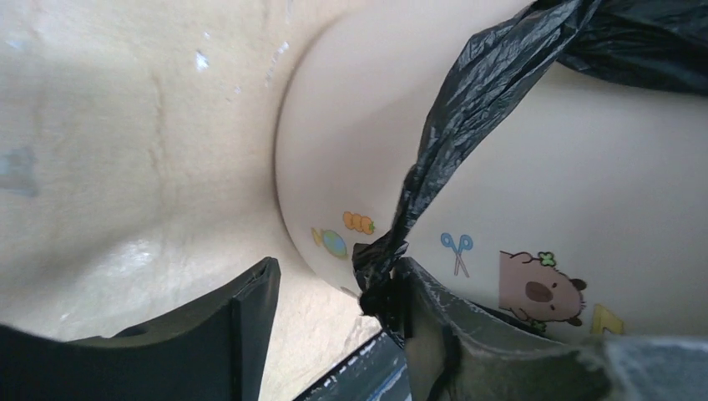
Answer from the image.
Q: Which half of the photo, right or left, would you crop off to keep the part of the bag @ (x=633, y=42)?
A: left
Q: Which side of the frame should the arm head for if it wants to touch the bag @ (x=633, y=42): right or left?
A: right
